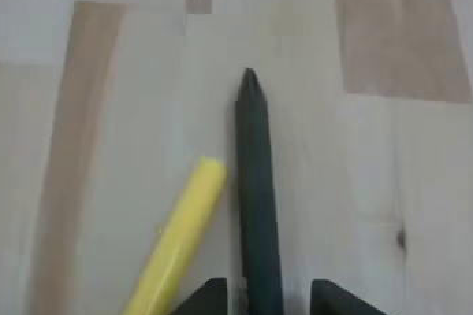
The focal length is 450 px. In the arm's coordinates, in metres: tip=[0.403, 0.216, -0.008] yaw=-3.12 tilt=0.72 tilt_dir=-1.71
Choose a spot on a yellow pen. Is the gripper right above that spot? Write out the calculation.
Yellow pen: at (166, 256)
Where the gripper would land: (270, 296)
Offset right in the image ≈ -0.027 m
Offset up in the image ≈ 0.009 m
Image right, in the arm's axes = (cos(yaw), sin(yaw)) = (cos(-3.12), sin(-3.12)) = (-1.000, -0.022)
Image up, in the arm's axes = (-sin(yaw), cos(yaw)) = (0.022, -1.000)
Move = offset right × image right + offset up × image up = -0.027 × (-1.000, -0.022) + 0.009 × (0.022, -1.000) = (0.027, -0.008) m
Target = tip + move = (0.403, 0.216) + (0.027, -0.008) = (0.430, 0.208) m
Distance to move = √(0.027² + (-0.008)²) = 0.028 m
Lined up (within 0.02 m)? 0.028 ≥ 0.02, so no
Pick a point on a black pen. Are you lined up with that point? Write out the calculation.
Black pen: at (254, 204)
Where the gripper would land: (270, 296)
Offset right in the image ≈ -0.003 m
Offset up in the image ≈ 0.025 m
Image right, in the arm's axes = (cos(yaw), sin(yaw)) = (cos(-3.12), sin(-3.12)) = (-1.000, -0.022)
Image up, in the arm's axes = (-sin(yaw), cos(yaw)) = (0.022, -1.000)
Move = offset right × image right + offset up × image up = -0.003 × (-1.000, -0.022) + 0.025 × (0.022, -1.000) = (0.004, -0.025) m
Target = tip + move = (0.403, 0.216) + (0.004, -0.025) = (0.407, 0.191) m
Distance to move = √(0.004² + (-0.025)²) = 0.025 m
Lined up (within 0.02 m)? 0.025 ≥ 0.02, so no
